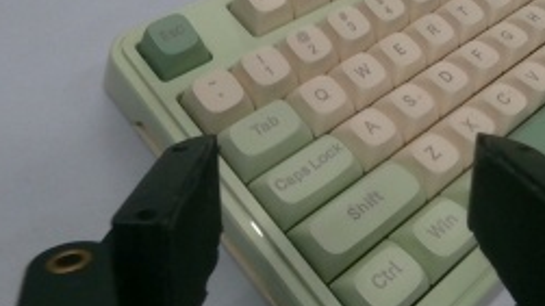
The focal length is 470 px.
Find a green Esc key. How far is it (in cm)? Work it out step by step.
Position in the image: (170, 48)
Edges: (154, 22), (186, 70)
Apparent span = sqrt((186 - 154)^2 + (70 - 22)^2) = 58 px
True span: about 1.9 cm
Distance from the camera = focal length * true span / apparent span = 470 * 1.9 / 58 = 15.4 cm
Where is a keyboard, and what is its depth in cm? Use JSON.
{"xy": [526, 16], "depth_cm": 19.2}
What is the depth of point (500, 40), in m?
0.181
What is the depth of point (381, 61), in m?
0.171
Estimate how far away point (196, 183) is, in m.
0.082
